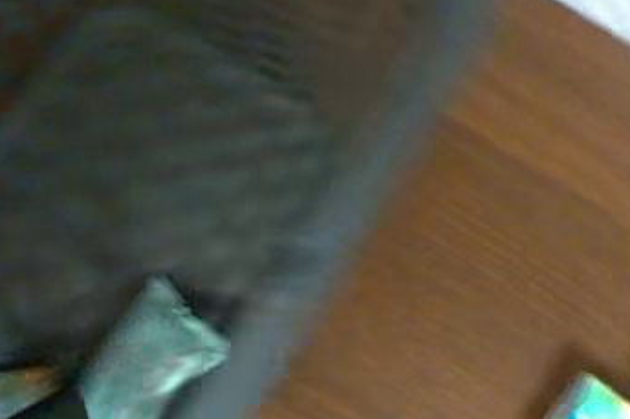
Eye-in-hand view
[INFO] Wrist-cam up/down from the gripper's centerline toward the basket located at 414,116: Up.
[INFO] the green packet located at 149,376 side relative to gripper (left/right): Left.
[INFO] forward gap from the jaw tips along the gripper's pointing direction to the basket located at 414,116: 12 cm.
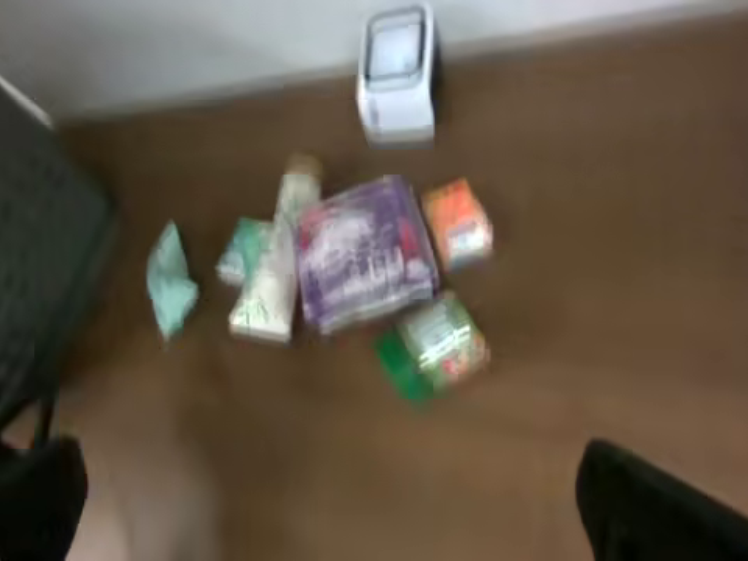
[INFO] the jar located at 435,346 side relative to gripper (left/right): Right.
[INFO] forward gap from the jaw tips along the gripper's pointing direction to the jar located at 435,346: 29 cm.
